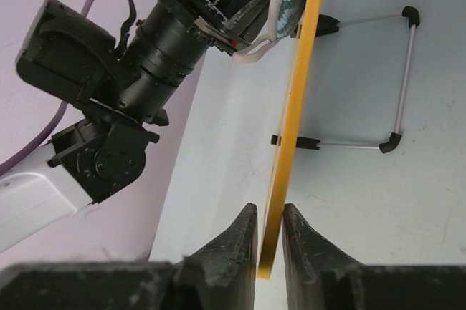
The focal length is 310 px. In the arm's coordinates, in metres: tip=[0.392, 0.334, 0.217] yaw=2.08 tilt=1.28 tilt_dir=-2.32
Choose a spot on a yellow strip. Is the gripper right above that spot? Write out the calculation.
Yellow strip: pixel (279, 186)
Going straight down, the gripper lands at: (429, 229)
Gap right in the picture ≈ 0.017 m (as if seen from straight overhead; perspective puts the point's pixel left of the landing spot)
Gap up in the picture ≈ 0.006 m
Picture right, in the arm's axes = (cos(yaw), sin(yaw)) = (cos(2.08), sin(2.08)) = (-0.487, 0.873)
Picture up, in the arm's axes = (-sin(yaw), cos(yaw)) = (-0.873, -0.487)
Move = gap right · picture right + gap up · picture up = 0.017 · (-0.487, 0.873) + 0.006 · (-0.873, -0.487) = (-0.014, 0.012) m
Target = tip + move = (0.392, 0.334) + (-0.014, 0.012) = (0.378, 0.346) m
Length of the move = √((-0.014)² + 0.012²) = 0.018 m
Lined up (within 0.02 m)? 0.018 < 0.02, so yes
